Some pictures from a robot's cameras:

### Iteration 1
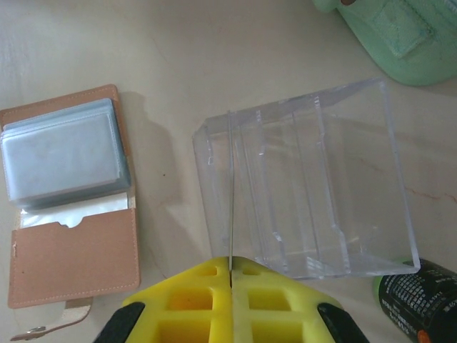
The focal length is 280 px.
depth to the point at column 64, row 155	0.214m

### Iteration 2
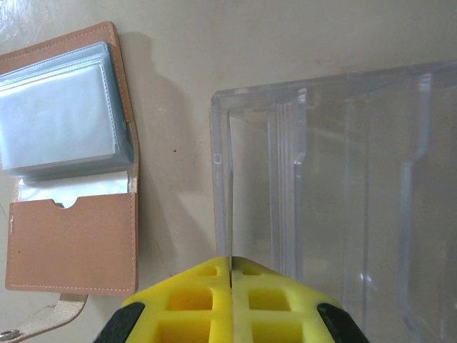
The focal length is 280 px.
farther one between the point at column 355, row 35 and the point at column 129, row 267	the point at column 129, row 267
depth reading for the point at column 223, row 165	0.151m
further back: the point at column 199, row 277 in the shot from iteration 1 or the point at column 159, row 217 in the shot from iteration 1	the point at column 159, row 217 in the shot from iteration 1
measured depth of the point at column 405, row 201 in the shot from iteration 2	0.128m
